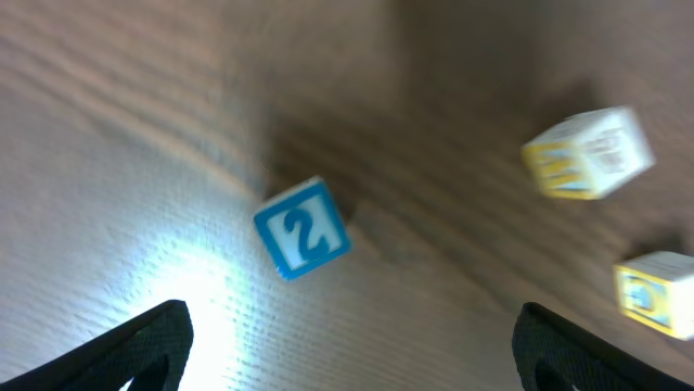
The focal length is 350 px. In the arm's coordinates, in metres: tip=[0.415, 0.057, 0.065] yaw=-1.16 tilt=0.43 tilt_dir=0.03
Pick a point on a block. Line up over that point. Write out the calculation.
Block: pixel (299, 226)
Going straight down, the gripper lands at: (322, 257)
Offset right in the picture: about -0.011 m
Offset up in the picture: about 0.020 m
Picture right, in the arm's axes = (cos(yaw), sin(yaw)) = (cos(-1.16), sin(-1.16)) = (0.399, -0.917)
Picture up, in the arm's axes = (-sin(yaw), cos(yaw)) = (0.917, 0.399)
Move = offset right * picture right + offset up * picture up = -0.011 * (0.399, -0.917) + 0.020 * (0.917, 0.399) = (0.014, 0.018) m
Goal = tip + move = (0.415, 0.057) + (0.014, 0.018) = (0.429, 0.075) m
Length of the move = sqrt(0.014^2 + 0.018^2) = 0.023 m
Lined up already (within 0.02 m)? 0.023 >= 0.02, so no
